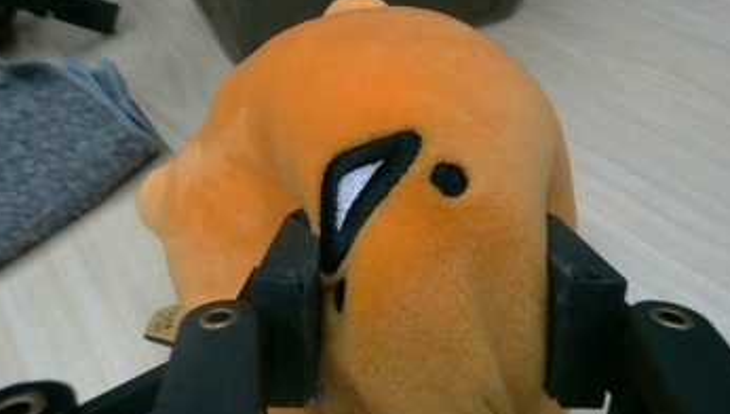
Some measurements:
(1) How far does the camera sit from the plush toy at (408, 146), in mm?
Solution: 78 mm
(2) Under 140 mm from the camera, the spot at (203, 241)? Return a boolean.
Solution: true
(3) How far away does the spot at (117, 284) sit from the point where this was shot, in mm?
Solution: 223 mm
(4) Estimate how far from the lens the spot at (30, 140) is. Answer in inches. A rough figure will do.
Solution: 11 in
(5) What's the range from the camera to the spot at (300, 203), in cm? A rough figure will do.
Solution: 9 cm
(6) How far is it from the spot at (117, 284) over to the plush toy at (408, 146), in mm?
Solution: 197 mm
